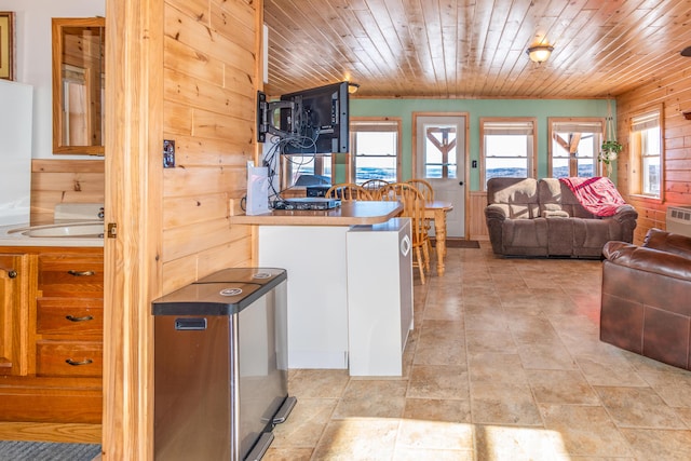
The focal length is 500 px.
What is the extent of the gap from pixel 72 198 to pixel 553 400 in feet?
8.41

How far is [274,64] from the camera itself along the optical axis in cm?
606

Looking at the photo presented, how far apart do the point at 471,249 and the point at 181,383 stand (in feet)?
19.4

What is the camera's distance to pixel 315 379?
2.57 m

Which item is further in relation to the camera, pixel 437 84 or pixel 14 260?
pixel 437 84

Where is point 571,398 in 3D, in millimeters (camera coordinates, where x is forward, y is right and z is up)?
(2303, 1036, -772)

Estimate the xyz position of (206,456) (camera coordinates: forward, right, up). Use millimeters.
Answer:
(1657, -457, -744)

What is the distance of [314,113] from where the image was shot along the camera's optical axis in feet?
8.55

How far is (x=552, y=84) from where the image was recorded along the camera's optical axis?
719cm

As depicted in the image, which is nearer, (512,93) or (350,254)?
(350,254)

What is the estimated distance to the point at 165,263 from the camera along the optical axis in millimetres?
1792

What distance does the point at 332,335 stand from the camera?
8.78ft

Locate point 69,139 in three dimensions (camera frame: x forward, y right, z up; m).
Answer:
(2.59, -1.42, 0.47)

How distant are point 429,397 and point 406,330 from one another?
0.64 meters

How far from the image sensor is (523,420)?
2096 mm

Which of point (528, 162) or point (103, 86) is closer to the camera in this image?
point (103, 86)

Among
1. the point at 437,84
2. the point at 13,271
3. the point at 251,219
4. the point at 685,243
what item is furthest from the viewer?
the point at 437,84

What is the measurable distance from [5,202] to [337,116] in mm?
1672

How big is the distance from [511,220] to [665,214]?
1.89 meters

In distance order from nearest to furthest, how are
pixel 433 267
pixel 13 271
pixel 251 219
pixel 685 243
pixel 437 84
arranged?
pixel 13 271 < pixel 251 219 < pixel 685 243 < pixel 433 267 < pixel 437 84

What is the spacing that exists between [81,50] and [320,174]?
6.11 m

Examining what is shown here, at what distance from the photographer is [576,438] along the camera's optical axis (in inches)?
76.4

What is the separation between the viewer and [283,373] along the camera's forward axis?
219cm
